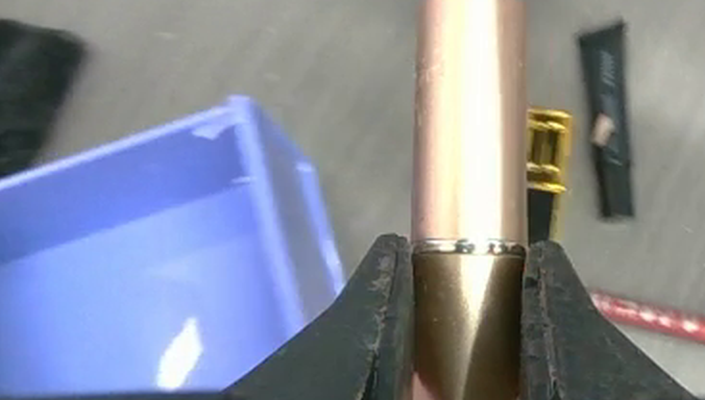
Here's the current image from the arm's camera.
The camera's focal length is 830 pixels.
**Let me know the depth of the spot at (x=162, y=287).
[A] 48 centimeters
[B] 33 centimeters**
[B]

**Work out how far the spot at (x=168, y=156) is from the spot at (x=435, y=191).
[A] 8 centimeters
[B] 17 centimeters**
[B]

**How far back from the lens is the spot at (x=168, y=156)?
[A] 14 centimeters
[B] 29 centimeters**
[B]

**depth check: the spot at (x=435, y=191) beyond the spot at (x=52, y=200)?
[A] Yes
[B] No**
[B]

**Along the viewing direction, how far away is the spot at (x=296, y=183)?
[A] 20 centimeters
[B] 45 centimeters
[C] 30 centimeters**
[C]

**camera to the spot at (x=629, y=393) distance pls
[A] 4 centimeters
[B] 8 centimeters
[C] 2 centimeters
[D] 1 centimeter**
[B]

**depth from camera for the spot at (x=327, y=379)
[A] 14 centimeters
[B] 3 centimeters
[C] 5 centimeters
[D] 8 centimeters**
[D]

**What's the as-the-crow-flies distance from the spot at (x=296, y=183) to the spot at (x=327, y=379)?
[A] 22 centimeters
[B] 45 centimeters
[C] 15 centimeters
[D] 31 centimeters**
[A]

